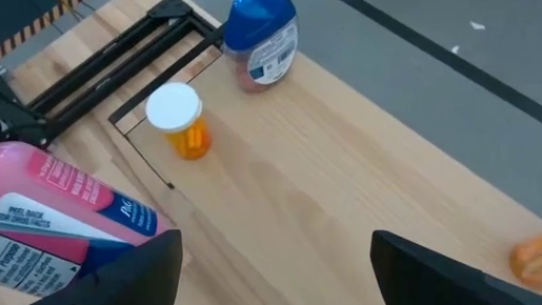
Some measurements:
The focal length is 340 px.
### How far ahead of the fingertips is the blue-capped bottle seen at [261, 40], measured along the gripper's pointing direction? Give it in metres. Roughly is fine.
approx. 0.22 m

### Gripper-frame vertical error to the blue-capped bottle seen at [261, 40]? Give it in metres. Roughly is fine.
0.07 m up

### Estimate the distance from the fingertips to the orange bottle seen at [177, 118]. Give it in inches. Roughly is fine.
approx. 8 in

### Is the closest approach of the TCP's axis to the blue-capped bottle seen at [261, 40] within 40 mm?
no

